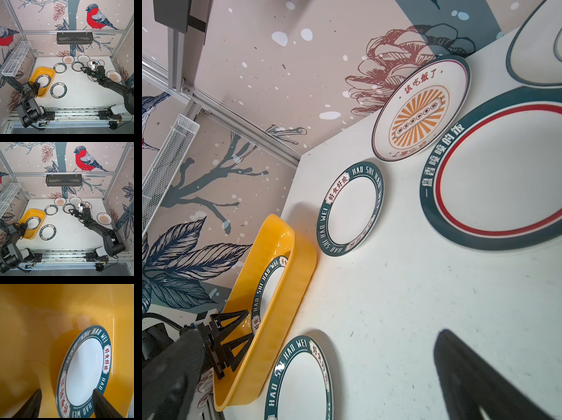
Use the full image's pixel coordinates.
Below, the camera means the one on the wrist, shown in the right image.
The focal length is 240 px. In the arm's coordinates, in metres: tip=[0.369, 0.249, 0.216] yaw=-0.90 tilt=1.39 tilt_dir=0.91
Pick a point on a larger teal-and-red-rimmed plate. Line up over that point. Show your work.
Larger teal-and-red-rimmed plate: pixel (522, 170)
Where the gripper would land: (522, 398)
Offset right in the picture ≈ 0.098 m
Offset up in the picture ≈ 0.161 m
Picture right, in the arm's axes = (cos(yaw), sin(yaw)) = (cos(-0.90), sin(-0.90)) = (0.622, -0.783)
Picture up, in the arm's axes = (-sin(yaw), cos(yaw)) = (0.783, 0.622)
Move = offset right × picture right + offset up × picture up = 0.098 × (0.622, -0.783) + 0.161 × (0.783, 0.622) = (0.187, 0.023) m
Goal = tip + move = (0.369, 0.249) + (0.187, 0.023) = (0.556, 0.272) m
Length of the move = √(0.187² + 0.023²) = 0.188 m
Lined up before the move (within 0.02 m)? 0.188 ≥ 0.02, so no
